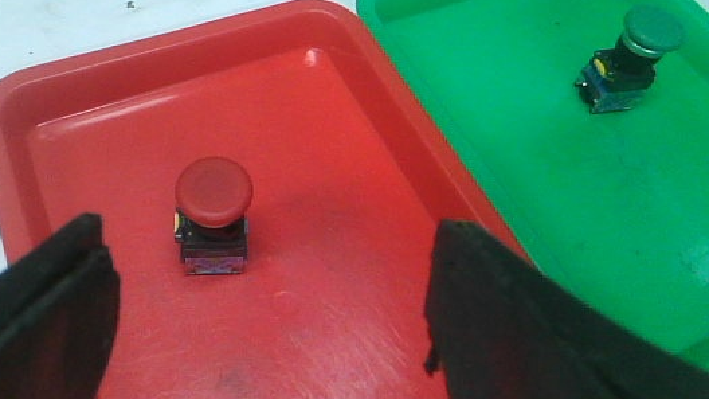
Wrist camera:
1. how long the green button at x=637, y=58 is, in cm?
8.1cm end to end.
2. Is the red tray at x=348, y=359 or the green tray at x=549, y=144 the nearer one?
Closer: the red tray
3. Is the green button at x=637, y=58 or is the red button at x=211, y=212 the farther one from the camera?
That's the green button.
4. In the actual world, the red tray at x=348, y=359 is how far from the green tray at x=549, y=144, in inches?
roughly 8.3in
